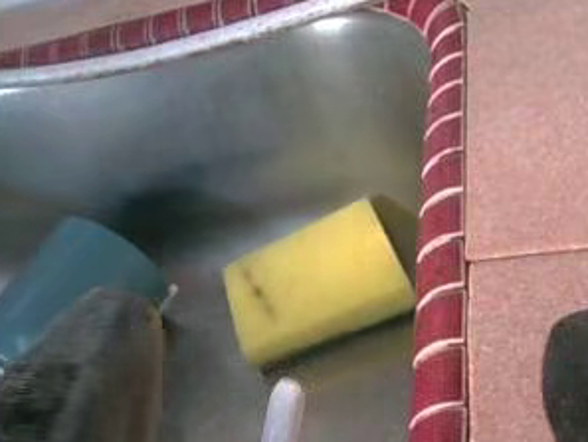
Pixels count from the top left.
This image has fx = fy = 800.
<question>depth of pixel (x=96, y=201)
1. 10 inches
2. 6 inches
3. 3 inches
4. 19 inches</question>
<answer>4</answer>
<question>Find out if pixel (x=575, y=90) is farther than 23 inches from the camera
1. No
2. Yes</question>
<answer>1</answer>
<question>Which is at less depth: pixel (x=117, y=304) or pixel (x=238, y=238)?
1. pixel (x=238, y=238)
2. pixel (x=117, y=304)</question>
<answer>2</answer>
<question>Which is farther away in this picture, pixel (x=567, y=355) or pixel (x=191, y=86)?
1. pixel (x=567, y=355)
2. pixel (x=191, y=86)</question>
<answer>2</answer>
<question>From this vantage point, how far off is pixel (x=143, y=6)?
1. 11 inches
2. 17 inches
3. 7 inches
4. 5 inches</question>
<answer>2</answer>
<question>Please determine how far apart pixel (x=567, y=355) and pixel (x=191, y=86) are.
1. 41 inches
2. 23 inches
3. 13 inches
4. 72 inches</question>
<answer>3</answer>
